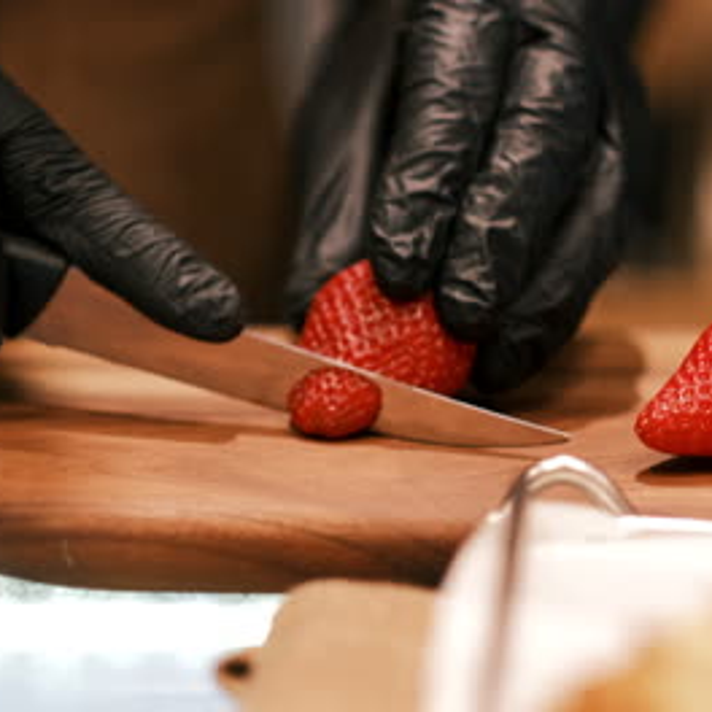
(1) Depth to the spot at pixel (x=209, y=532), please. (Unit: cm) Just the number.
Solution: 39.4
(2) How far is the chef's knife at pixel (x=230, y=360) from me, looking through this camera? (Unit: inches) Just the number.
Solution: 18.2
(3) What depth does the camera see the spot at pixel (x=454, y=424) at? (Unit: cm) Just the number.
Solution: 44.5
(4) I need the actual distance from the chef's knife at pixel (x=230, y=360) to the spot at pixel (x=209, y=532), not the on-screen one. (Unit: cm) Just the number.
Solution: 7.7
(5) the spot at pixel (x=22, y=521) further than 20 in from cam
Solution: Nope
